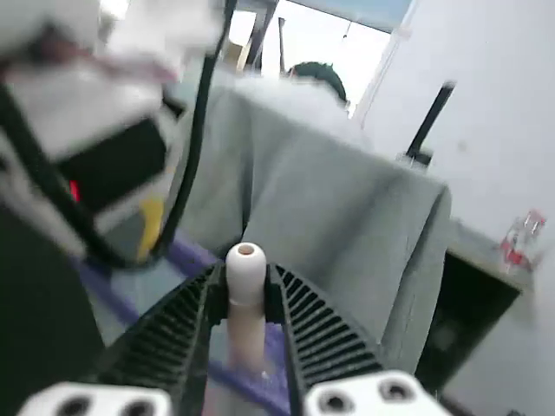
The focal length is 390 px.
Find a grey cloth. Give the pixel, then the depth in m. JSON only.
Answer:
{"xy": [347, 217], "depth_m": 0.560}

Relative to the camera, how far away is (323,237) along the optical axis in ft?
1.871

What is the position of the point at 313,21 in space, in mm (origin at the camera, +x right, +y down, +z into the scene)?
(161, -1015, 2127)

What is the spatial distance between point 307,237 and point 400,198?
14.2 centimetres

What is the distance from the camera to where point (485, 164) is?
1.654 meters

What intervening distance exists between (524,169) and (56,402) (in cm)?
182.0

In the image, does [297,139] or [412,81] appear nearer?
[297,139]

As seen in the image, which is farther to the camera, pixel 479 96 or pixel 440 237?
pixel 479 96

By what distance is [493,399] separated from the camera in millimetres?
1416

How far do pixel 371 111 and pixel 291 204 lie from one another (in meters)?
1.475

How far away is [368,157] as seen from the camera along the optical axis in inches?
21.37

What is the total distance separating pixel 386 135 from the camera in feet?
6.173

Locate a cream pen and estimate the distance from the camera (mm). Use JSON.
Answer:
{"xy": [244, 299], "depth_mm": 130}

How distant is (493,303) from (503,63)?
3.246 feet

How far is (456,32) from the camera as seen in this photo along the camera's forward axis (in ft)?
5.642

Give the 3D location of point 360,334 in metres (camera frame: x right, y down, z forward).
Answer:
(0.019, 0.031, 0.095)

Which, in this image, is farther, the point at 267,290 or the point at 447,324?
the point at 447,324

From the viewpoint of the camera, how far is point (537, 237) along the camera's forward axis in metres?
1.468

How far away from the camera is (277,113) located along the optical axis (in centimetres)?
60.4
